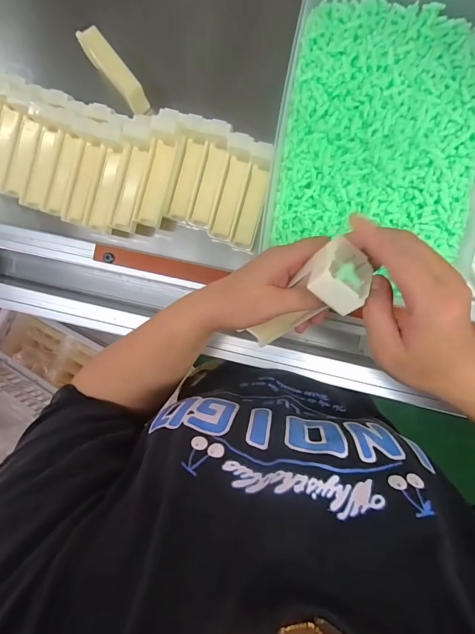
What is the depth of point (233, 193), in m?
0.471
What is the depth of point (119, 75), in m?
0.473
